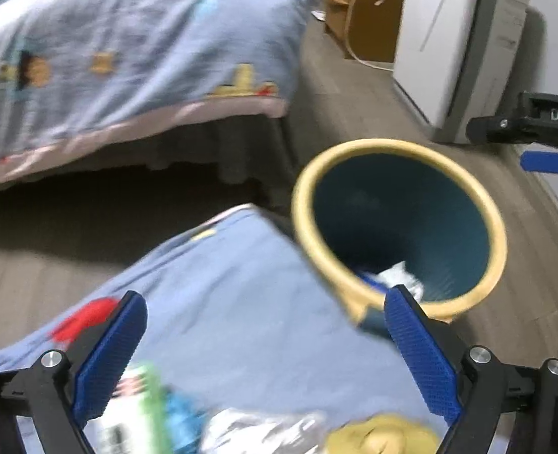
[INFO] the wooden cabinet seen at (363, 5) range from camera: 1.022 metres
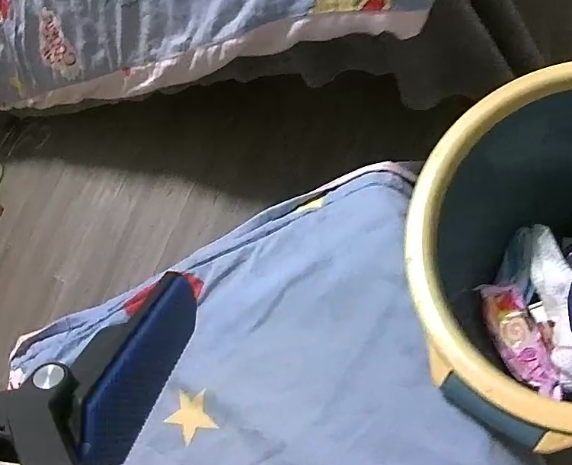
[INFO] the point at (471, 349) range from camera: 0.240 metres
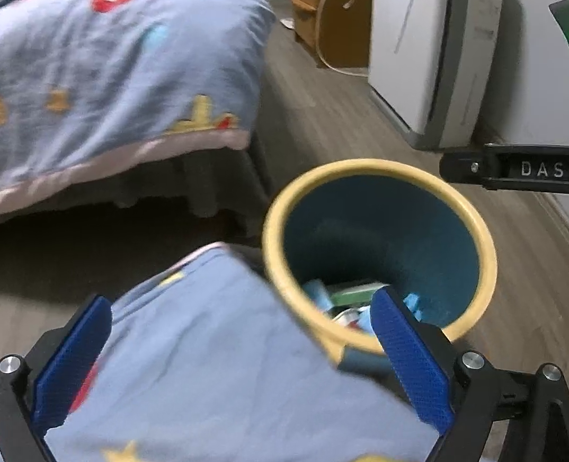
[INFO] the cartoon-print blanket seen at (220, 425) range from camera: 0.232 metres
